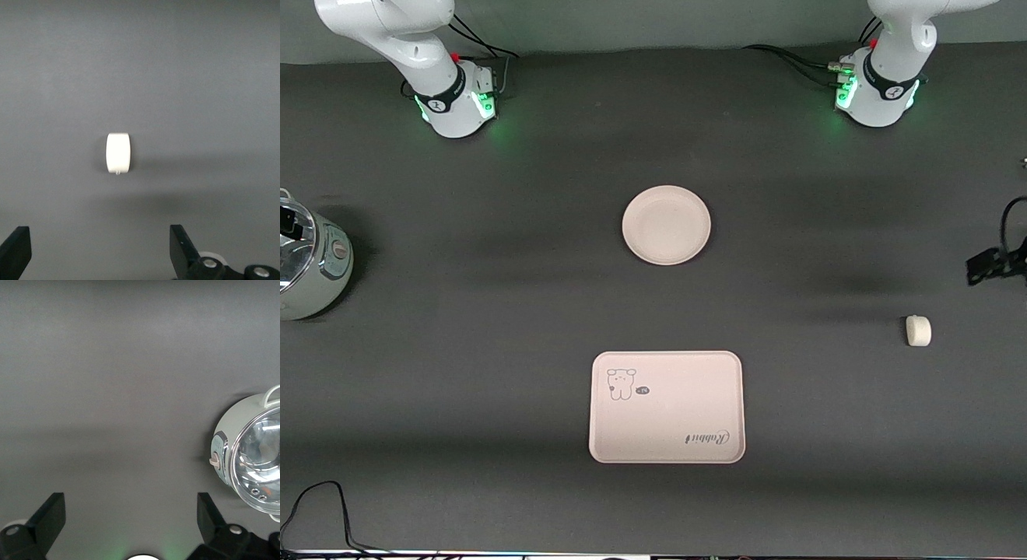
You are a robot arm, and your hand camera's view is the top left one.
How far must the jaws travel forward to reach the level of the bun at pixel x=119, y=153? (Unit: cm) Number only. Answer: 21.8
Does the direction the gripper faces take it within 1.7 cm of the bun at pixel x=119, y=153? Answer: no
